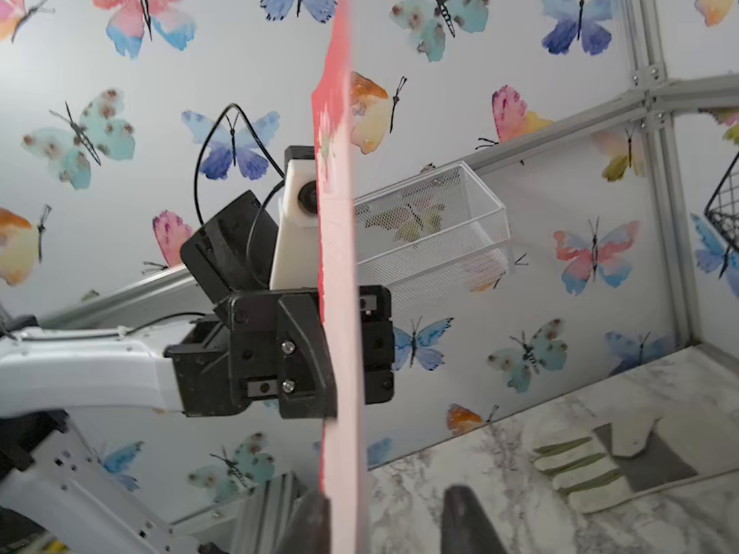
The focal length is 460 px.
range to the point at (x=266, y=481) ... 821 millimetres
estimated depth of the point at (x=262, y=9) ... 636 millimetres
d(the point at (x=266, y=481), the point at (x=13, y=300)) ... 477 millimetres
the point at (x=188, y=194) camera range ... 687 millimetres
